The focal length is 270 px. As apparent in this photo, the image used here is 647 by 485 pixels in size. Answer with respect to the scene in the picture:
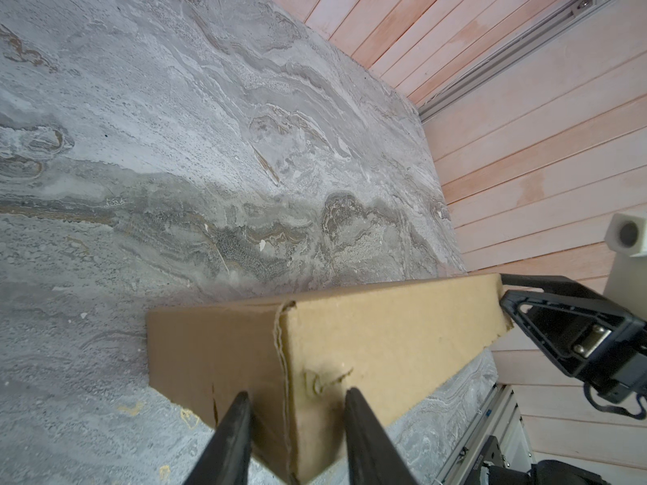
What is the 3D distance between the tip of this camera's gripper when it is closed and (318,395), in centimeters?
0.9

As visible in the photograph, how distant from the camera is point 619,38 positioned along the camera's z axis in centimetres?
62.0

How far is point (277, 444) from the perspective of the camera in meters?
0.085

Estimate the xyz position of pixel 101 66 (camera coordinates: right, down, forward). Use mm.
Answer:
(-188, -139, 216)

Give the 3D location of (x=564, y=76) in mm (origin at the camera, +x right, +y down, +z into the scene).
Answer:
(528, -343, 670)

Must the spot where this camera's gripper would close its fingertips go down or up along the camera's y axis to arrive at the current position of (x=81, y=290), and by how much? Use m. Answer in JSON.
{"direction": "up", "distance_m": 0.023}

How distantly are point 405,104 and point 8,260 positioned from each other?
80.5cm

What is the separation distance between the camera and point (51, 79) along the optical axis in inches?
7.39

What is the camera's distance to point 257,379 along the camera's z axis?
9.5cm

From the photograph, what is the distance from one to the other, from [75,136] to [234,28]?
25.3 cm

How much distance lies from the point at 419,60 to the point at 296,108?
1.426 feet

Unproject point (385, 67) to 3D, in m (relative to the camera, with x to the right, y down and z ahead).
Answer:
(0.137, -0.374, 0.651)

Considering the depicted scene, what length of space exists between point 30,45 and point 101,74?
0.139ft

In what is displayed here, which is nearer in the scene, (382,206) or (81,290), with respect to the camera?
(81,290)

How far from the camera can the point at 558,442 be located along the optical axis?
0.684 meters

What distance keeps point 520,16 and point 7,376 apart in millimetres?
947

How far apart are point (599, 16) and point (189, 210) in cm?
89.2

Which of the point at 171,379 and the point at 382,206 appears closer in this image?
the point at 171,379

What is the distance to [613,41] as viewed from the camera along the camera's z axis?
625mm

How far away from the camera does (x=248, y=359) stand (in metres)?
0.100

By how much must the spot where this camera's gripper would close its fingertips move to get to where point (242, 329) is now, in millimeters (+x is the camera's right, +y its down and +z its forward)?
(-22, -22, 9)

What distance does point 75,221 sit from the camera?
0.576ft

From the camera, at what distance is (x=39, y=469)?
13.4 cm

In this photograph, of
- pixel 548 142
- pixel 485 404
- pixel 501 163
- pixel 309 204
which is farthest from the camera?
pixel 501 163

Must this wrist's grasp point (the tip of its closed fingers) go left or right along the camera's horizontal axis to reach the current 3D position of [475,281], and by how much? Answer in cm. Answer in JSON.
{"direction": "right", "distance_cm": 13.4}

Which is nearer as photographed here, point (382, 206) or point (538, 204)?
point (382, 206)

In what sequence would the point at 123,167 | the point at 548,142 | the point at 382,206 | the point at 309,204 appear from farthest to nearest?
the point at 548,142
the point at 382,206
the point at 309,204
the point at 123,167
